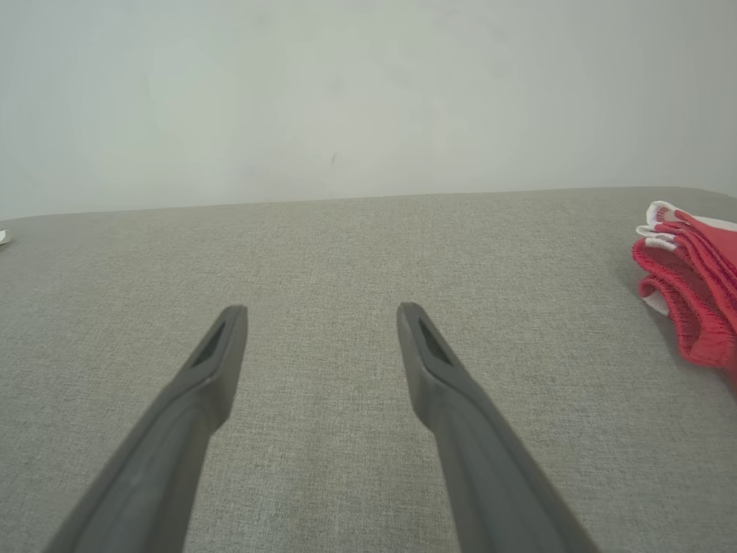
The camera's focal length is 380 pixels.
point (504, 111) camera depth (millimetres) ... 541
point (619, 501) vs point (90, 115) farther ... point (90, 115)
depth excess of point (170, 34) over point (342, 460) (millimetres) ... 322
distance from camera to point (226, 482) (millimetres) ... 184
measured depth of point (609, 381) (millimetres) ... 220
